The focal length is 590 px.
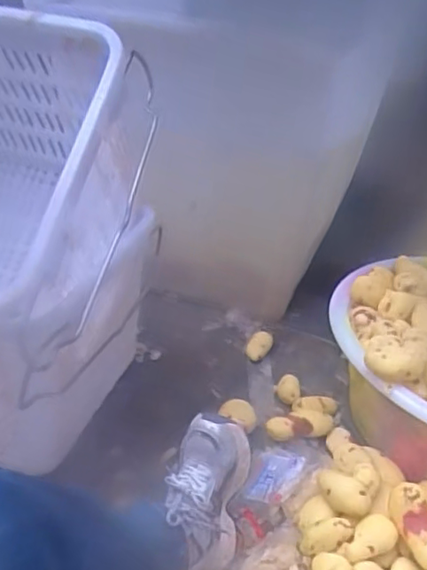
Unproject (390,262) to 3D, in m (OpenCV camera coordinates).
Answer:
(0.407, -0.049, 1.350)

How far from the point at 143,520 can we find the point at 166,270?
40.05 inches

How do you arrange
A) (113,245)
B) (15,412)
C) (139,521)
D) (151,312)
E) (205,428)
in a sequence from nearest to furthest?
(139,521) < (205,428) < (15,412) < (113,245) < (151,312)

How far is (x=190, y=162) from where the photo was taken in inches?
59.86

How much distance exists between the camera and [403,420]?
99.9 centimetres

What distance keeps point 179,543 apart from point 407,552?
15.05 inches

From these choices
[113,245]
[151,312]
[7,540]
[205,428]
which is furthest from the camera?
[151,312]

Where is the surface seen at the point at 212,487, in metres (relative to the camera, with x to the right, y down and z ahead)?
(-0.002, 0.277, 0.791)

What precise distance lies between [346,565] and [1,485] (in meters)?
0.576

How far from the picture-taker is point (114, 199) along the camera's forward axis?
98.9 centimetres

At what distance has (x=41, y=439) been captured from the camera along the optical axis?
0.957m

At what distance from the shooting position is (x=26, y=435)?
93.8 cm

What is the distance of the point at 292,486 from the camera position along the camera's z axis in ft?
3.305

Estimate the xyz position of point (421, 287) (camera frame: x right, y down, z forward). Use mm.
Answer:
(454, 7, 1271)

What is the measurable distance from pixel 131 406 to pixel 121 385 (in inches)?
2.02

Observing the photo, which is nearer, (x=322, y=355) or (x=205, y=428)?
(x=205, y=428)

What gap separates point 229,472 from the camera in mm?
817

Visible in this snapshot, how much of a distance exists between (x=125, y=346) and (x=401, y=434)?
561mm

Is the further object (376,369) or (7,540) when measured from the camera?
(376,369)

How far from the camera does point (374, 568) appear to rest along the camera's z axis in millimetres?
861

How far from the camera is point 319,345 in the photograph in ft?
4.676

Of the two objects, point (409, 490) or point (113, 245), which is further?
point (113, 245)

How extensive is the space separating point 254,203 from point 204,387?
20.39 inches
